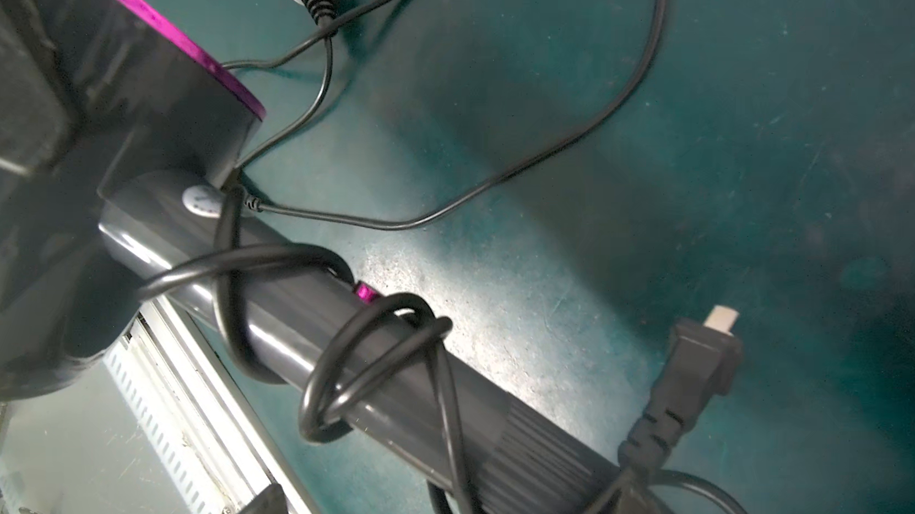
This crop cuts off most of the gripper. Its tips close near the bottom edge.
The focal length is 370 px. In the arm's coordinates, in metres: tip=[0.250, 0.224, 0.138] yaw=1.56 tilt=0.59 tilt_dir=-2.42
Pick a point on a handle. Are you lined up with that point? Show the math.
Handle: at (478, 431)
Where the gripper would land: (458, 494)
Gap right in the image ≈ 0.004 m
Gap up in the image ≈ 0.015 m
Image right, in the arm's axes = (cos(yaw), sin(yaw)) = (cos(1.56), sin(1.56)) = (0.011, 1.000)
Image up, in the arm's axes = (-sin(yaw), cos(yaw)) = (-1.000, 0.011)
Move = gap right × image right + gap up × image up = 0.004 × (0.011, 1.000) + 0.015 × (-1.000, 0.011) = (-0.015, 0.004) m
Goal = tip + move = (0.250, 0.224) + (-0.015, 0.004) = (0.235, 0.228) m
Distance to move = √((-0.015)² + 0.004²) = 0.016 m
Lined up (within 0.02 m)? 0.016 < 0.02, so yes
